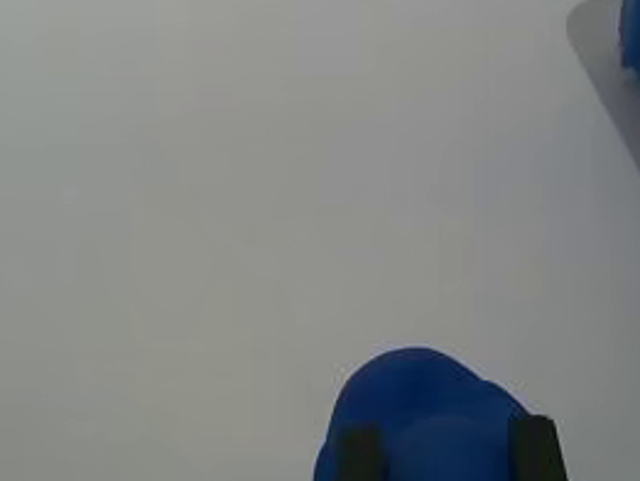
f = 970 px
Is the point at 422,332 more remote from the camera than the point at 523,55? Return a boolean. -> False
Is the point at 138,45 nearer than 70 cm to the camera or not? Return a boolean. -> True
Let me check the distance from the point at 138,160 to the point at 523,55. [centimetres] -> 10.9 cm
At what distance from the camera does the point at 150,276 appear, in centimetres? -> 23.5 cm
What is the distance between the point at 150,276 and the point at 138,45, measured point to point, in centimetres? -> 7.7 cm
